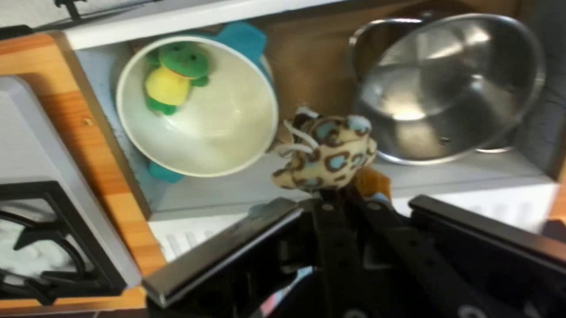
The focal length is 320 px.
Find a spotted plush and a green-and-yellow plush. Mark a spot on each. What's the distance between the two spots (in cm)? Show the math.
Spotted plush: pixel (329, 159), depth ≈ 15.0 cm
Green-and-yellow plush: pixel (170, 84), depth ≈ 26.3 cm
Offset across the image ≈ 12.8 cm
Depth offset = 26.3 - 15.0 = 11.3 cm
Total distance = sqrt(offset across the image^2 + depth offset^2) = sqrt(12.8^2 + 11.3^2) = 17.1 cm
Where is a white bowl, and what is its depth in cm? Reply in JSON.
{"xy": [226, 115], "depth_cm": 28.6}
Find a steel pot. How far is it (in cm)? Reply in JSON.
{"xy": [446, 88], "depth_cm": 28.4}
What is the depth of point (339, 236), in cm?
9.9
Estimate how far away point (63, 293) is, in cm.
30.0
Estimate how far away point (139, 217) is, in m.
0.278
